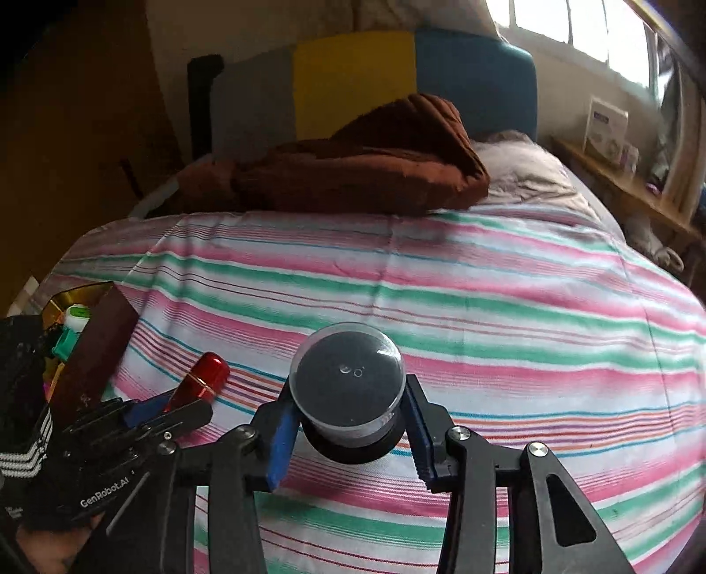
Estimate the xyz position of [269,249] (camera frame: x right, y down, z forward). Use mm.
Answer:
(-91, -65, 284)

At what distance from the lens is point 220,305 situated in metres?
0.23

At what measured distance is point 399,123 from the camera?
364 mm

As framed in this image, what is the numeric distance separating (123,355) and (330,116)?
79.9 cm

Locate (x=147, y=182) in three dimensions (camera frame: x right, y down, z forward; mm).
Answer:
(-1004, -619, 944)

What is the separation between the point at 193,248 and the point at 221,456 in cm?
31.6

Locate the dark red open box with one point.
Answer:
[95, 349]

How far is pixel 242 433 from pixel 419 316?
6.52 inches

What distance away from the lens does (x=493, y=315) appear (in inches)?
8.04

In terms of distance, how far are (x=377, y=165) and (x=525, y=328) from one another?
22.6 centimetres

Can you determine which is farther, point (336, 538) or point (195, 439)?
point (195, 439)

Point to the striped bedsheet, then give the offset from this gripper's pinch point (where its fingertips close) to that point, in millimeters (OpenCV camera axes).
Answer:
[508,309], offset (133, -36, 77)

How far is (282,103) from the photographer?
65.9 centimetres

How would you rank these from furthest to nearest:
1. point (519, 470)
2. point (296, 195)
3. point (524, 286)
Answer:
point (296, 195)
point (524, 286)
point (519, 470)

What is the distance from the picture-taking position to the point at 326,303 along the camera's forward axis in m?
0.23

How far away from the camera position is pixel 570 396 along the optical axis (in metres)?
0.15

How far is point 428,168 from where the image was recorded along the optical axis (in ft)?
0.87

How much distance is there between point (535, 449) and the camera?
0.200 feet

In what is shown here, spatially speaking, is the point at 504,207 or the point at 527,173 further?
the point at 527,173
